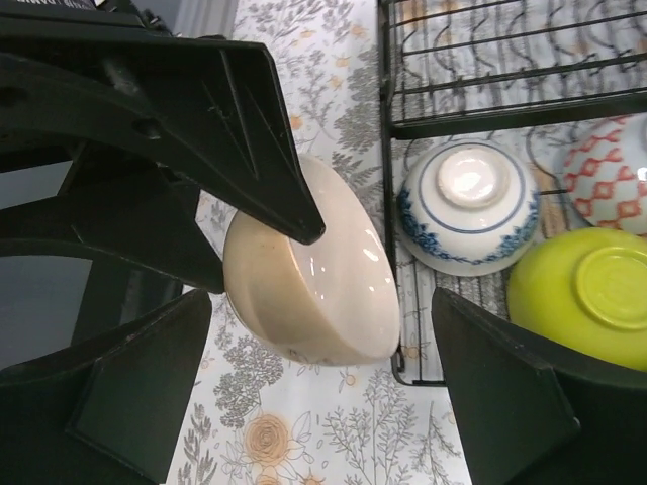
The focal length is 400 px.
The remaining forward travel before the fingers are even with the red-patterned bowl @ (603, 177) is 141mm.
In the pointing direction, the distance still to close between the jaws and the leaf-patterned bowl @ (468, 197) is 127mm.
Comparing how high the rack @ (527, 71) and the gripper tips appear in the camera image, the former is higher.
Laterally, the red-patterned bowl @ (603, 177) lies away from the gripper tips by 203mm right.
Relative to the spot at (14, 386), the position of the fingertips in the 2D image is higher.
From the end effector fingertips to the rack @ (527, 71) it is 364mm.
